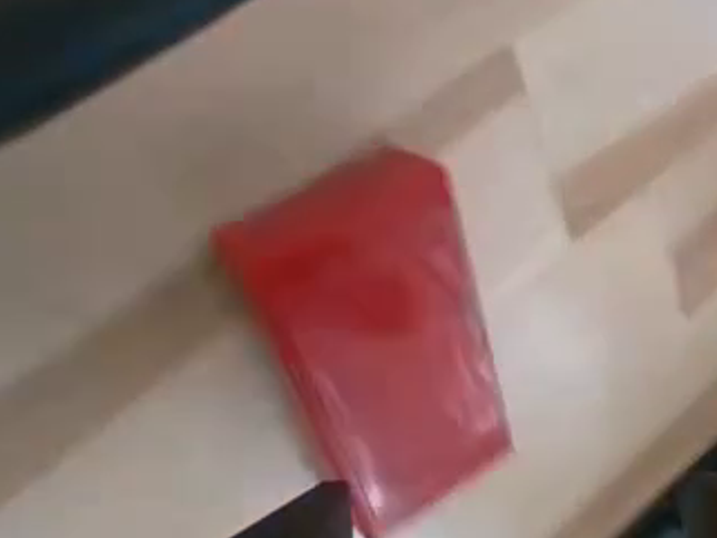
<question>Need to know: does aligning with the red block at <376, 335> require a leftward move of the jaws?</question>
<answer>yes</answer>
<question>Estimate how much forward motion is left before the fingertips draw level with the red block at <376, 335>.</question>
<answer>Depth-wise, along the approach, the red block at <376, 335> lies in front of the fingers by 1.5 cm.</answer>
